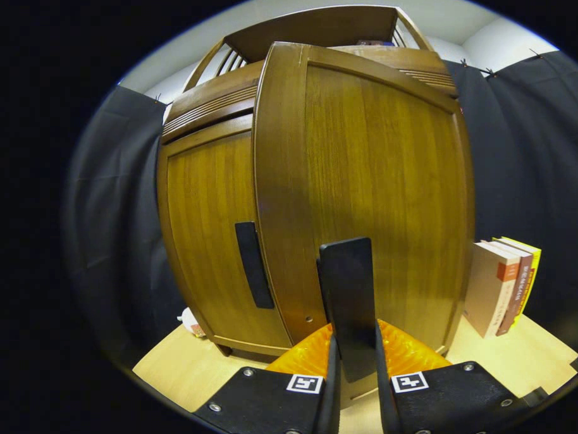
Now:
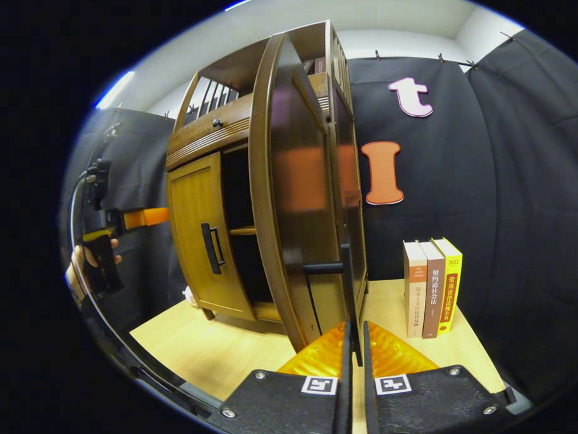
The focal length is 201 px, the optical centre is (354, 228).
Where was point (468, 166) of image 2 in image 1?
[496, 168]
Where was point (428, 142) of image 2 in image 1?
hidden
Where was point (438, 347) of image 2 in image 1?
[514, 343]
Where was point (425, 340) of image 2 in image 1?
[499, 337]
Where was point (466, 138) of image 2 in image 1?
[492, 141]
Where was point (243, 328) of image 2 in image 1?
hidden
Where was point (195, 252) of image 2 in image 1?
[212, 270]
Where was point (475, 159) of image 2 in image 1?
[501, 162]
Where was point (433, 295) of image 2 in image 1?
[519, 291]
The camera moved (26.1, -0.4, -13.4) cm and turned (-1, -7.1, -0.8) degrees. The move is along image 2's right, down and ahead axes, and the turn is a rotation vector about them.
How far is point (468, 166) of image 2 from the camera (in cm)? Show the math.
Match in image 1: (496, 168)
Lens distortion: too large to triangulate
Depth by eye ≈ 83.5 cm
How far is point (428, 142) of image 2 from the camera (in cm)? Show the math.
Match in image 1: hidden, so can't triangulate
Depth by eye ≈ 84.7 cm
